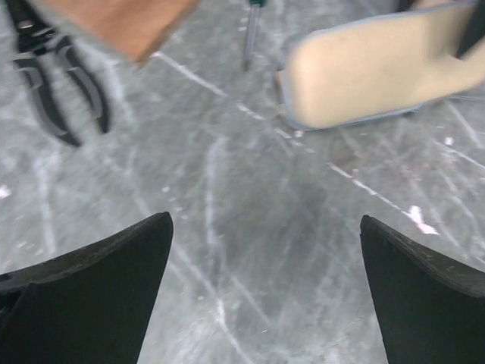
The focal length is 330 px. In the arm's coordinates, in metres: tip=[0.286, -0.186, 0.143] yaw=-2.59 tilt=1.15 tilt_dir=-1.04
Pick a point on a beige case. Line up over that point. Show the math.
Beige case: pixel (374, 66)
Where the gripper would land: (263, 245)
Gap right in the picture: about 0.078 m
Gap up in the picture: about 0.127 m
Picture right, in the arm's axes = (cos(yaw), sin(yaw)) = (cos(-2.59), sin(-2.59)) = (-0.852, -0.524)
Picture up, in the arm's axes = (-sin(yaw), cos(yaw)) = (0.524, -0.852)
Move = gap right * picture right + gap up * picture up = 0.078 * (-0.852, -0.524) + 0.127 * (0.524, -0.852) = (0.000, -0.149) m
Target = tip + move = (0.286, -0.186) + (0.000, -0.149) = (0.286, -0.335) m
Length of the move = sqrt(0.000^2 + (-0.149)^2) = 0.149 m
Lined up before the move (within 0.02 m)? 0.149 >= 0.02, so no
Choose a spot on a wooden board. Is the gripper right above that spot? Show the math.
Wooden board: pixel (133, 24)
Where the gripper would land: (263, 245)
Gap right in the picture: about -0.126 m
Gap up in the picture: about 0.198 m
Picture right, in the arm's axes = (cos(yaw), sin(yaw)) = (cos(-2.59), sin(-2.59)) = (-0.852, -0.524)
Picture up, in the arm's axes = (-sin(yaw), cos(yaw)) = (0.524, -0.852)
Move = gap right * picture right + gap up * picture up = -0.126 * (-0.852, -0.524) + 0.198 * (0.524, -0.852) = (0.211, -0.103) m
Target = tip + move = (0.286, -0.186) + (0.211, -0.103) = (0.497, -0.289) m
Length of the move = sqrt(0.211^2 + (-0.103)^2) = 0.235 m
Lined up (within 0.02 m)? 0.235 >= 0.02, so no
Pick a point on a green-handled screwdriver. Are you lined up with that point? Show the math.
Green-handled screwdriver: pixel (251, 29)
Where the gripper would land: (263, 245)
Gap right in the picture: about -0.017 m
Gap up in the picture: about 0.209 m
Picture right, in the arm's axes = (cos(yaw), sin(yaw)) = (cos(-2.59), sin(-2.59)) = (-0.852, -0.524)
Picture up, in the arm's axes = (-sin(yaw), cos(yaw)) = (0.524, -0.852)
Move = gap right * picture right + gap up * picture up = -0.017 * (-0.852, -0.524) + 0.209 * (0.524, -0.852) = (0.124, -0.169) m
Target = tip + move = (0.286, -0.186) + (0.124, -0.169) = (0.410, -0.355) m
Length of the move = sqrt(0.124^2 + (-0.169)^2) = 0.210 m
Lined up (within 0.02 m)? 0.210 >= 0.02, so no
